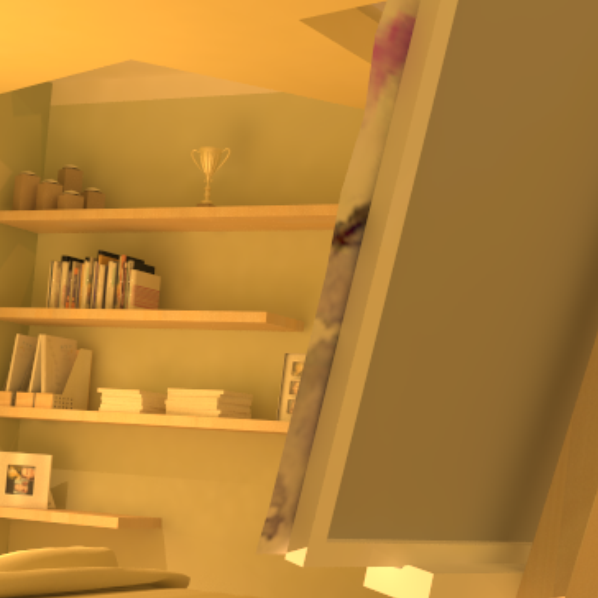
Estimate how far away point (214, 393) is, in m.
5.614
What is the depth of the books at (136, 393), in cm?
576.1
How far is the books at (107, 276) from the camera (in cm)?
589.6
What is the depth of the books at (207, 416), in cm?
561.2
